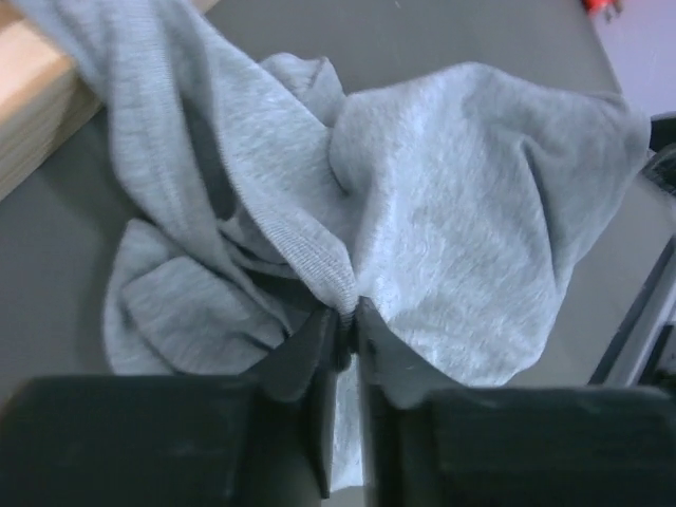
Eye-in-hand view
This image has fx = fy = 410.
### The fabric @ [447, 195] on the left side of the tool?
No

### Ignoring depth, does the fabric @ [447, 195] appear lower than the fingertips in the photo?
No

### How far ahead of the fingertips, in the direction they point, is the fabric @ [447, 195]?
About 6.5 cm

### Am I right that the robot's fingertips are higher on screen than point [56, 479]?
Yes

